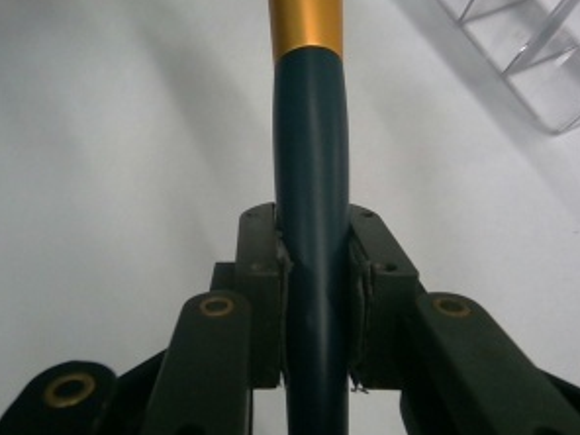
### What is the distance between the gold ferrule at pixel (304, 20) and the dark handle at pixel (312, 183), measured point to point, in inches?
1.4 inches

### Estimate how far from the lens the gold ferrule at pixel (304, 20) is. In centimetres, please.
9.3 centimetres

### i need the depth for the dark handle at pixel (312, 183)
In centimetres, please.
8.9 centimetres

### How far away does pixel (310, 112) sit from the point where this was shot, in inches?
3.5 inches

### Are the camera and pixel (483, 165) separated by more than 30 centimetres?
no

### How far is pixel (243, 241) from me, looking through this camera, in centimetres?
8.9 centimetres

